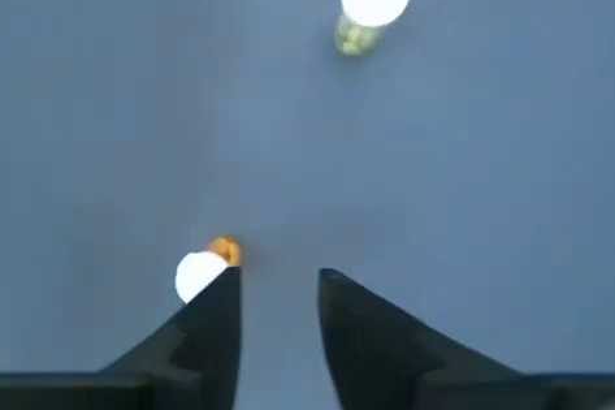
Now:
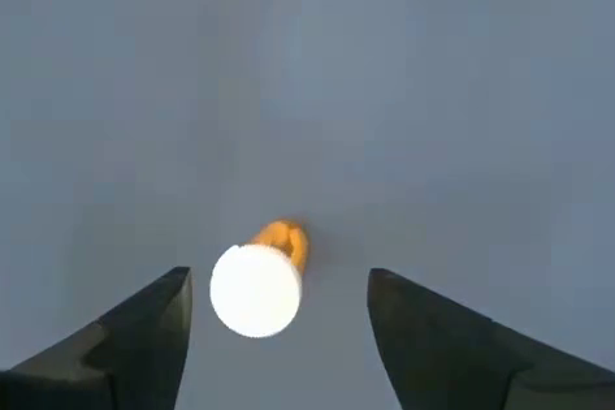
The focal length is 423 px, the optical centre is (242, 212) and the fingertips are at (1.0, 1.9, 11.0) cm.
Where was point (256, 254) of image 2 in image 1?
[206, 258]
